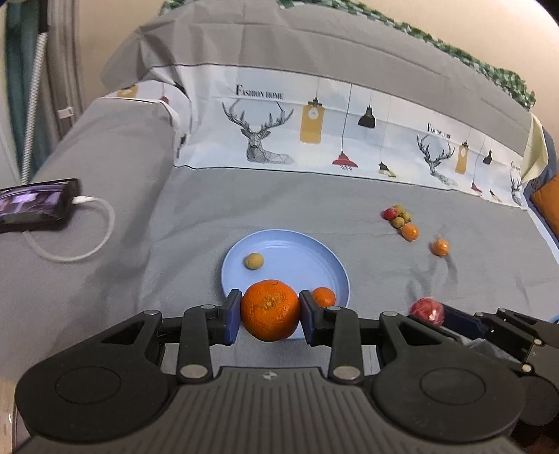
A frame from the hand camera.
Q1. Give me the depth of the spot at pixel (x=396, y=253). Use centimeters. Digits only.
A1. 48.8

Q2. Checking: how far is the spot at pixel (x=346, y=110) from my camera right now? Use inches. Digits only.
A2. 26.0

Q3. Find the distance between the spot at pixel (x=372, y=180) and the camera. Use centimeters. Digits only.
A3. 66.7

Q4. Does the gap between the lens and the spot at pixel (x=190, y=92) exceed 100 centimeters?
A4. no

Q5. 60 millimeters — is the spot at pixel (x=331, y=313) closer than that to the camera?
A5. no

